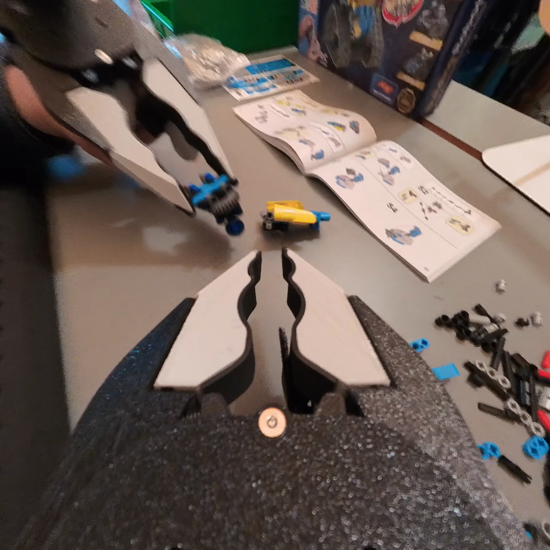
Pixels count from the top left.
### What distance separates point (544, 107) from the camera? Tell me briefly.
The camera is separated from point (544, 107) by 180.8 cm.

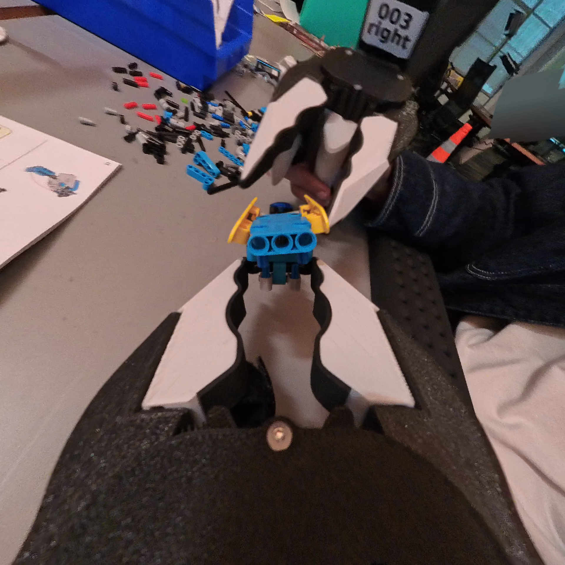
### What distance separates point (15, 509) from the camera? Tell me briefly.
The camera is separated from point (15, 509) by 10.4 cm.

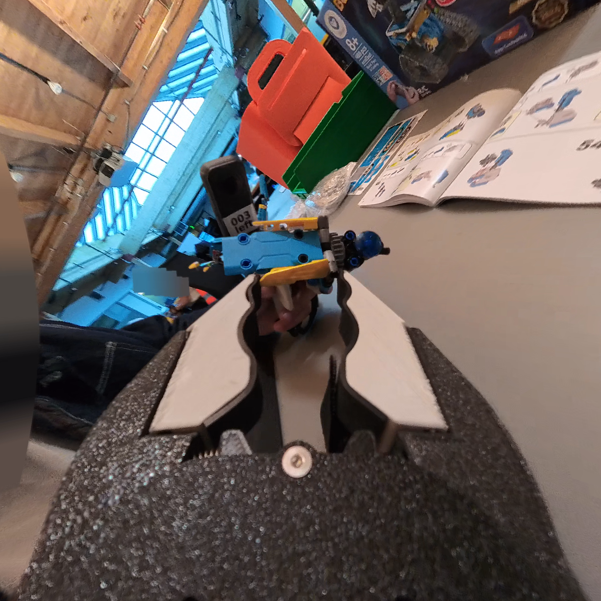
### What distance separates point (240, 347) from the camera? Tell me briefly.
The camera is separated from point (240, 347) by 8.4 cm.

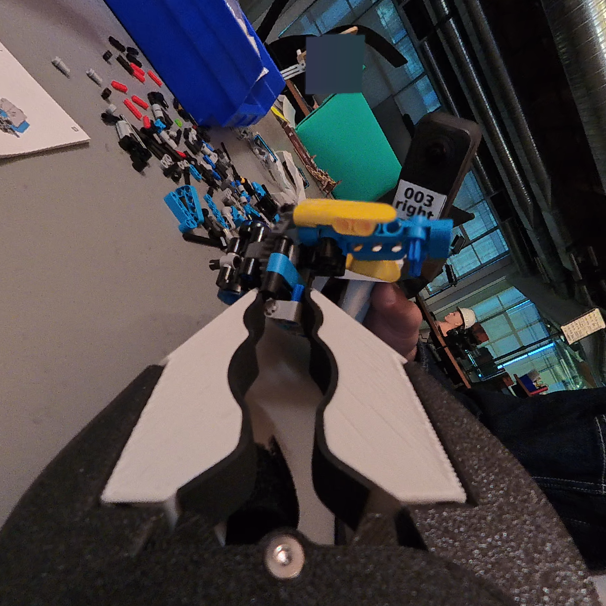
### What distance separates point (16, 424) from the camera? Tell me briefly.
The camera is separated from point (16, 424) by 11.2 cm.

